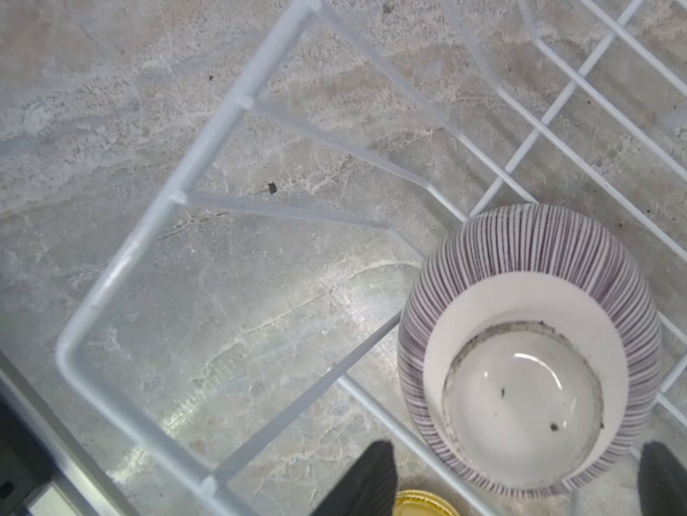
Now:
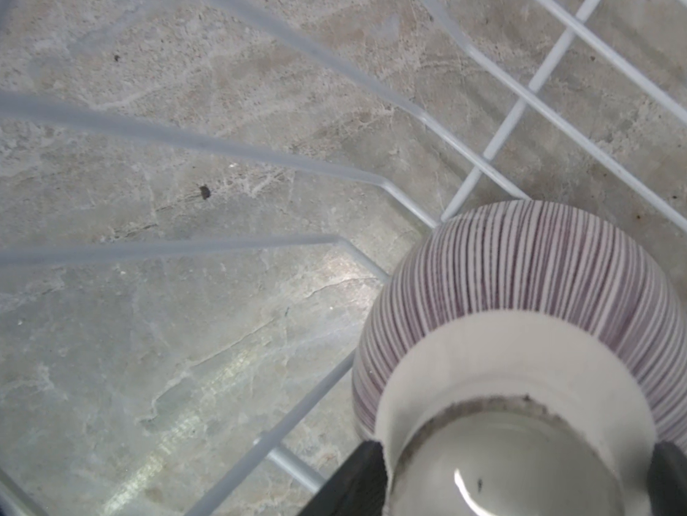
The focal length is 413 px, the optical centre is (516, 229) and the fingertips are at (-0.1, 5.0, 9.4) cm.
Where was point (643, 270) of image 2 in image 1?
[622, 256]
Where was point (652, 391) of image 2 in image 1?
[624, 334]
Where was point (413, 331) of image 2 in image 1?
[457, 285]
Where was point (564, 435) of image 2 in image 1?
[565, 348]
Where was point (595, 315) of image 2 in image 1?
[587, 279]
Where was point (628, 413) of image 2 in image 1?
[608, 346]
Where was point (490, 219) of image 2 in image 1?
[512, 213]
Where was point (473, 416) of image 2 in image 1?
[504, 334]
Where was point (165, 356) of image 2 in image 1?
[222, 324]
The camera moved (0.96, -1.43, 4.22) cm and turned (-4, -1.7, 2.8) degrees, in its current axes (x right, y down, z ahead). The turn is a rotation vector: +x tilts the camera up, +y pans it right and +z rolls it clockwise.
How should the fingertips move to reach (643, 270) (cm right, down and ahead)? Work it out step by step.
Match in image 1: (622, 256)
Lens distortion: small
Without the rotation = (622, 256) rotated by (4, 1.7, -2.8) degrees = (635, 222)
Parallax in y = 222 - 270 = -48 px
Pixels from centre = 222 - 229 = -7 px
Depth = (focal length × move down - pixels from centre × move ahead) / parallax = (413 × (-1.43) - (-7) × 4.22) / (-48) = (-590.59 - (-29.54)) / (-48) = -561.05 / (-48) = 11.7 cm
Right of the camera = (x - centre x) × depth / focal length = (643 - 516) × 11.7 / 413 = 3.6 cm
Down from the camera = (y - centre y) × depth / focal length = (270 - 229) × 11.7 / 413 = 1.2 cm
Offset = (right, down, depth) - fingertips = (3.6, 1.2, 11.7) - (-0.1, 5.0, 9.4) = (3.7, -3.8, 2.3) cm
Between the fingers? no
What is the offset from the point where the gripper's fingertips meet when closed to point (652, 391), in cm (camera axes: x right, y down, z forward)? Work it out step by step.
Match in image 1: (624, 334)
Lens distortion: small
Without the rotation = (624, 334) rotated by (4, 1.7, -2.8) degrees = (640, 299)
Parallax in y = 299 - 391 = -92 px
Pixels from centre = 299 - 229 = 70 px
Depth = (focal length × move down - pixels from centre × move ahead) / parallax = (413 × (-1.43) - 70 × 4.22) / (-92) = (-590.59 - 295.4) / (-92) = -885.99 / (-92) = 9.6 cm
Right of the camera ≈ 3.2 cm
Down from the camera ≈ 3.5 cm
Offset = (right, down, depth) - fingertips = (3.2, 3.5, 9.6) - (-0.1, 5.0, 9.4) = (3.3, -1.5, 0.2) cm
Between the fingers? maybe
